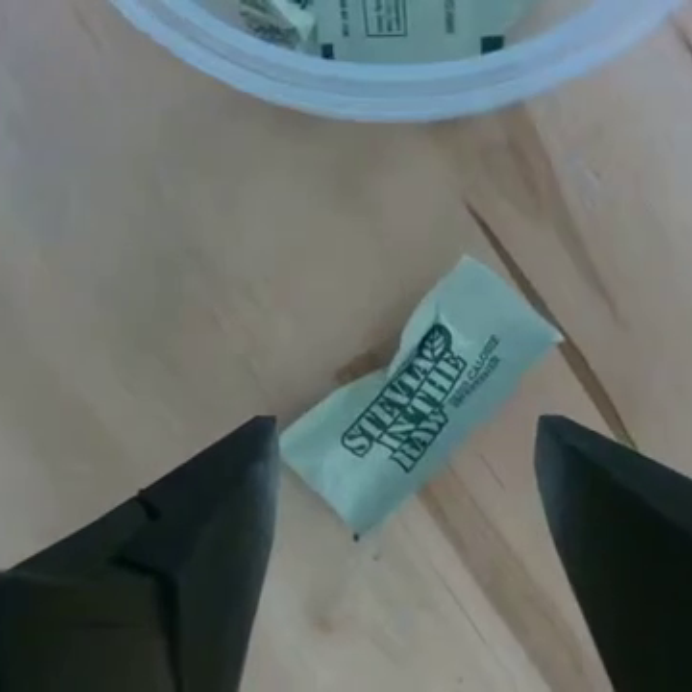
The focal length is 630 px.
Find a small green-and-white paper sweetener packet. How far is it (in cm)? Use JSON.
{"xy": [381, 433], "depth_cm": 13.4}
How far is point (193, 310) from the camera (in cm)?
13.6
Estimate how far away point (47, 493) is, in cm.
14.2
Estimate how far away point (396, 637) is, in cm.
14.3
